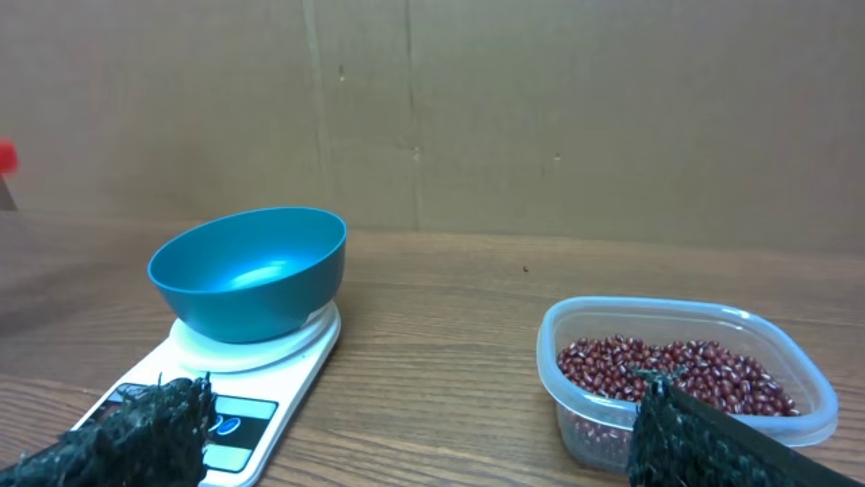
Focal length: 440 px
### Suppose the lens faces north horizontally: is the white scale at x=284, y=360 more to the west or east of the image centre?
west

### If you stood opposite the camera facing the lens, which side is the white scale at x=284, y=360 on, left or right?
right

